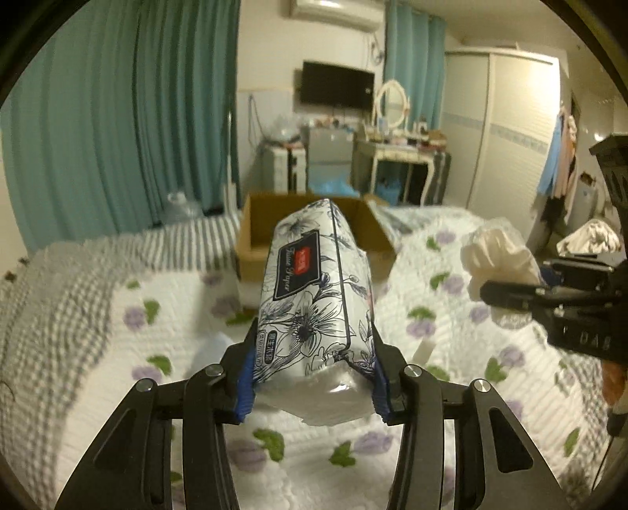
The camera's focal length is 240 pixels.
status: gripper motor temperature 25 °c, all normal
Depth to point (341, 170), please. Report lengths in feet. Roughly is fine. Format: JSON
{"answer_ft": 6}

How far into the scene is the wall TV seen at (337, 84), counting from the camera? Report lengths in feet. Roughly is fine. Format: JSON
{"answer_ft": 6}

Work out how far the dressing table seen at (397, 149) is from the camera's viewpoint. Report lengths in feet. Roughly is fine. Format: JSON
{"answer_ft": 6}

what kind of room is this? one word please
bedroom

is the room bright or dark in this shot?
fairly bright

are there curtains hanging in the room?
yes, there are teal curtains hanging in the room.

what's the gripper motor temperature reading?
25 °c

